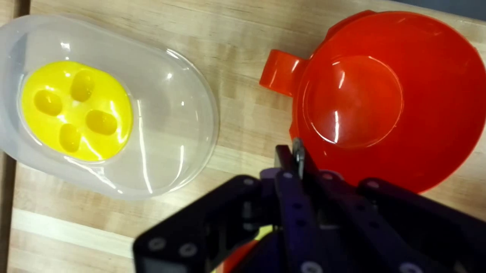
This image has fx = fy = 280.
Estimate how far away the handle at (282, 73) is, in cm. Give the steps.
Actual size ~ 2.9 cm
Endpoints: (276, 91), (289, 54)
Size in pixels = sqrt((289 - 276)**2 + (91 - 54)**2) = 39 px
Depth = focal length * actual size / size in pixels = 280 * 2.9 / 39 = 20.8 cm
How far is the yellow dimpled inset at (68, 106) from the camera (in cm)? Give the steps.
Actual size ~ 10.6 cm
Endpoints: (23, 90), (131, 130)
Size in pixels = sqrt((131 - 23)**2 + (130 - 90)**2) = 115 px
Depth = focal length * actual size / size in pixels = 280 * 10.6 / 115 = 25.8 cm
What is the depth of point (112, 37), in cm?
27.6
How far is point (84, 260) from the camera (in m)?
0.331
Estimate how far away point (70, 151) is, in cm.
26.0
